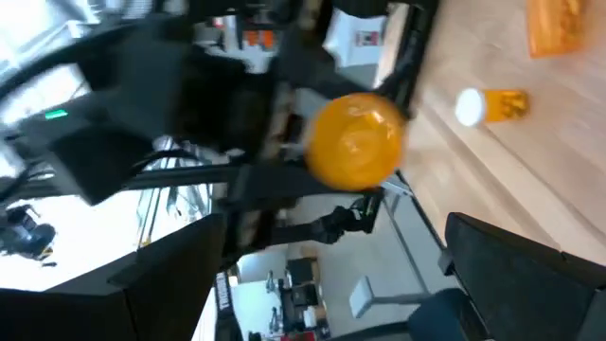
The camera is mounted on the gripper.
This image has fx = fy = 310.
Going 60 cm along the direction the fingers point: short of the white cap near (470, 110) still?
A. No
B. Yes

A

Going 13 cm along the direction the fingers point: short of the translucent orange medicine bottle still?
A. Yes
B. No

A

Exercise: find the lateral displacement from the fingertips to the translucent orange medicine bottle.
A. left by 23.2 cm
B. right by 23.2 cm

B

